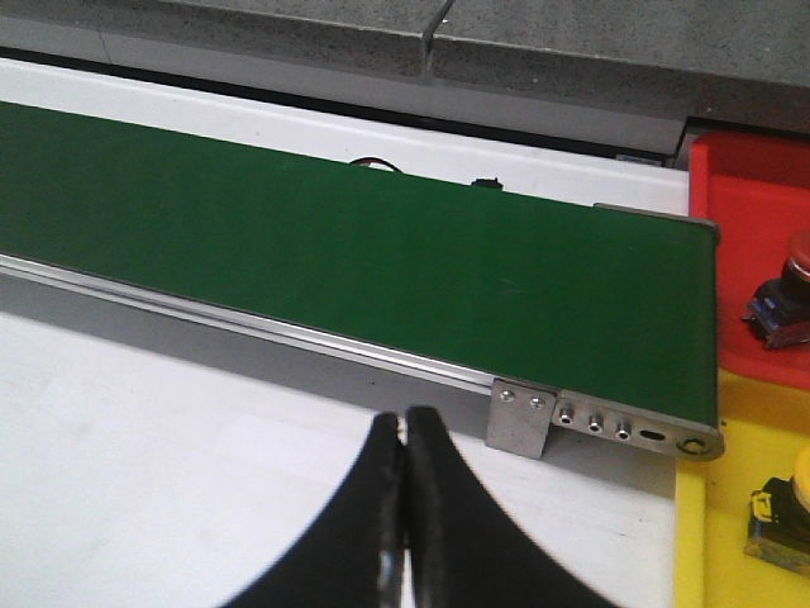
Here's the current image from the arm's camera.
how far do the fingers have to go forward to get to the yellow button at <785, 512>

About 14.6 cm.

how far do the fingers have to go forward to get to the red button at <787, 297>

About 26.4 cm.

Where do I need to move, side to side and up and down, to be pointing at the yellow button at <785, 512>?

17.8 cm to the right / 13.3 cm down.

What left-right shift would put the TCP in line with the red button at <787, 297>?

23.2 cm to the right.

